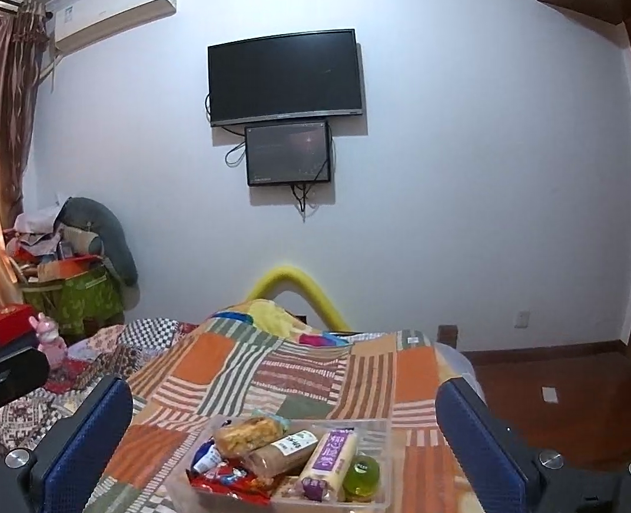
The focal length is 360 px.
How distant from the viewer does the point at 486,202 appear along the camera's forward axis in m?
1.647

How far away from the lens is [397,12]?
1.495m

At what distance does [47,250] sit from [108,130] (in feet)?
2.483

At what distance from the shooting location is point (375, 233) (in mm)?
1733

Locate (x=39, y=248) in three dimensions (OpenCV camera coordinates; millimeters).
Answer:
(-1471, -69, 1547)

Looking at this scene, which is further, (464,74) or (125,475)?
(464,74)

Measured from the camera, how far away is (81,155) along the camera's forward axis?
1792 millimetres

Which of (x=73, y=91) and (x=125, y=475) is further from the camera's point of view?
(x=73, y=91)

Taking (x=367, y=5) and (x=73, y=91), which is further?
(x=73, y=91)

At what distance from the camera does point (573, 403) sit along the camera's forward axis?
51.67 inches

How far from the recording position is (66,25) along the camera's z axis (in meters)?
1.499

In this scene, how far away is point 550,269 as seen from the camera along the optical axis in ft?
5.483

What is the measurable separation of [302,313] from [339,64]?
4.052 feet

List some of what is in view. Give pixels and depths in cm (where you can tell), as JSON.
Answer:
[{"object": "clear plastic box", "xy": [228, 508]}, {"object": "bread roll", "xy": [249, 433], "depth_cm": 37.8}, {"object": "purple-labelled bar", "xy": [329, 456], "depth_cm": 35.3}, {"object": "red packet", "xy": [228, 479], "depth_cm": 33.2}, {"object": "patchwork bedspread", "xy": [293, 373], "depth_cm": 80.1}, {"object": "green jelly cup", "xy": [363, 473], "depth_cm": 34.9}]

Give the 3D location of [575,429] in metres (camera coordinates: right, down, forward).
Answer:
(1.149, 0.704, 1.140)

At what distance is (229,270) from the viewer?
6.043 ft

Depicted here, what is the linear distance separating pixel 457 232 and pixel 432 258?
0.602 feet

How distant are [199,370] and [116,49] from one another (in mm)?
1932
